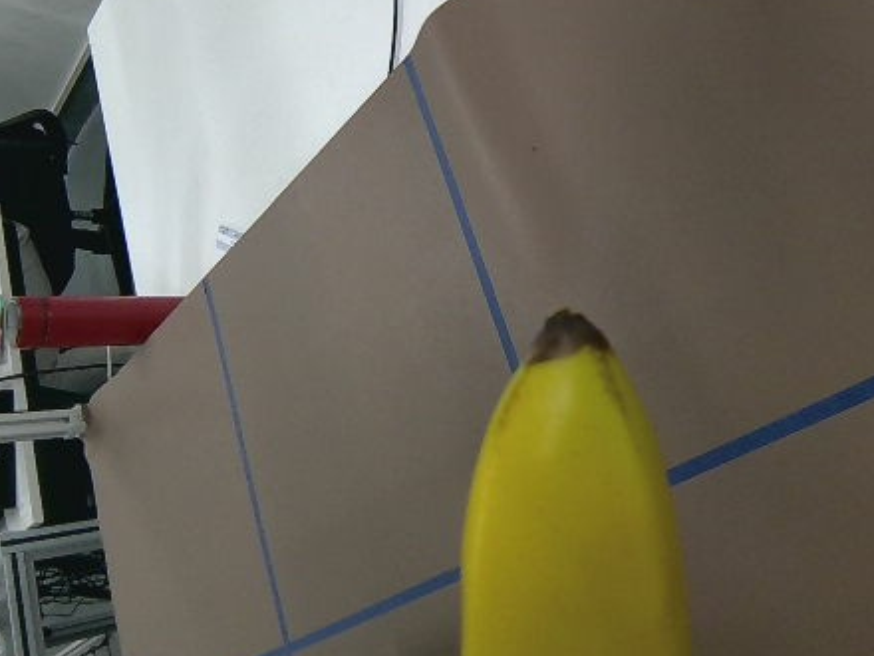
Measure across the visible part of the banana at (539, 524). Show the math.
Actual size ≈ 3.2 cm
Edge pixels: (465, 524), (674, 524)
Apparent size = 674 − 465 = 209 px
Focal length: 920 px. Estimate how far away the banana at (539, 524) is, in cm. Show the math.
Depth = focal length × actual size / apparent size = 920 × 3.2 / 209 = 14.1 cm
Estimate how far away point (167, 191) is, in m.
1.350
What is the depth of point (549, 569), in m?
0.132
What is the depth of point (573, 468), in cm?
13.4
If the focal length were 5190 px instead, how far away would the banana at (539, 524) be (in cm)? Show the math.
Depth = focal length × actual size / apparent size = 5190 × 3.2 / 209 = 79.5 cm
